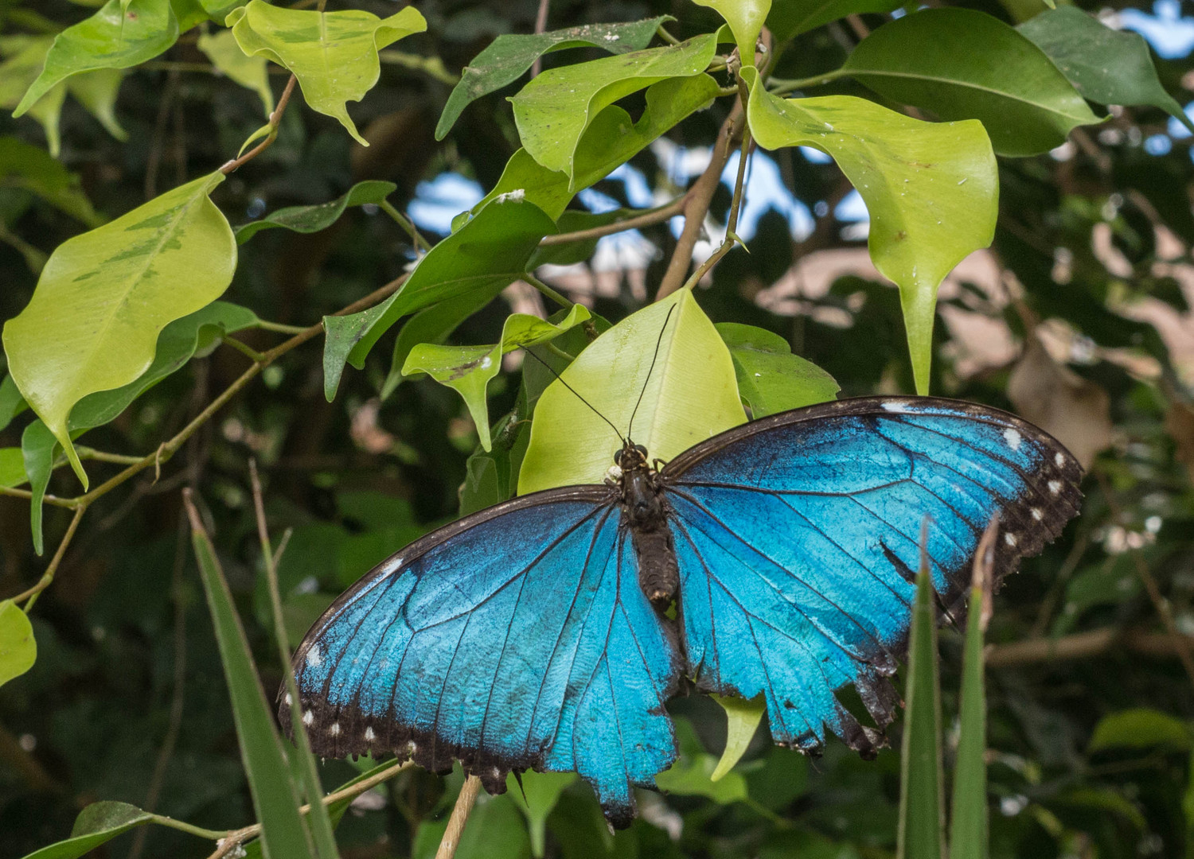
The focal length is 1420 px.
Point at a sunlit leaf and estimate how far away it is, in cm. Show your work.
Pixel: (900, 188)
Edge pixels: (750, 71), (957, 260)
Apparent size = √((957 − 750)² + (260 − 71)²) = 280 px
Actual size ≈ 3.7 cm
Distance = focal length × actual size / apparent size = 1420 × 3.7 / 280 = 18.8 cm
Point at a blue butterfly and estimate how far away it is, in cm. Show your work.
Pixel: (697, 546)
Edge pixels: (286, 720), (1079, 469)
Apparent size = √((1079 − 286)² + (720 − 469)²) = 832 px
Actual size ≈ 12.4 cm
Distance = focal length × actual size / apparent size = 1420 × 12.4 / 832 = 21.2 cm
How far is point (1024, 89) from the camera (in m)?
0.225
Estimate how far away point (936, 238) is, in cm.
18.6
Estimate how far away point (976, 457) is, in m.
0.207
